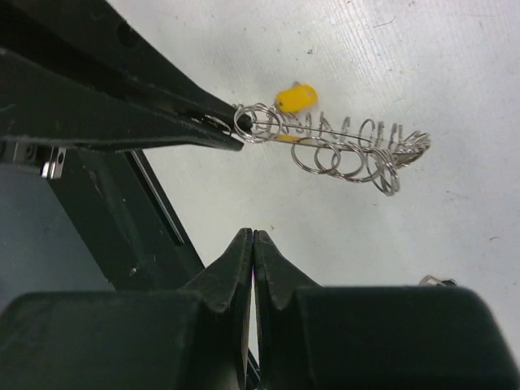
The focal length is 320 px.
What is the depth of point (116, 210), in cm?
41.8
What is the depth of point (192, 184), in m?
0.379
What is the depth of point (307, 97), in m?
0.312
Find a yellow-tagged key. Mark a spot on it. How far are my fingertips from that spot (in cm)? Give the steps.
Where the fingertips would meet: at (252, 234), depth ≈ 14.9 cm
Yellow-tagged key: at (298, 97), depth ≈ 31.4 cm
Ahead = object depth - fingertip depth = 31.4 - 14.9 = 16.5 cm
Right of the fingertips ≈ 4.2 cm
Down from the fingertips ≈ -11.3 cm
Straight-line distance = sqrt(ahead^2 + right^2 + down^2) = sqrt(16.5^2 + 4.2^2 + (-11.3)^2) = 20.4 cm
